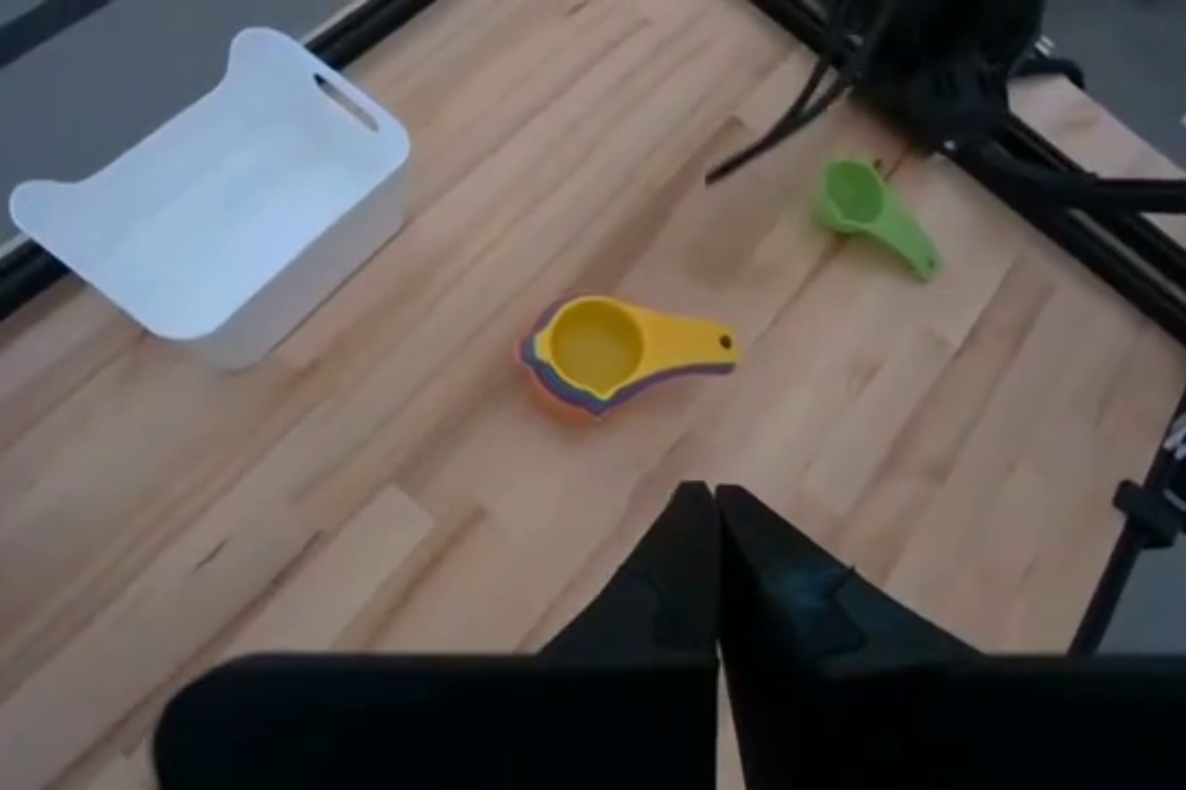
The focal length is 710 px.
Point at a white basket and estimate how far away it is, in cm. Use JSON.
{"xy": [214, 209], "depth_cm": 49.3}
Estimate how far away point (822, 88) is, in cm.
65.8
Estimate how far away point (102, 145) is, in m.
1.35
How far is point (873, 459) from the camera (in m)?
0.55
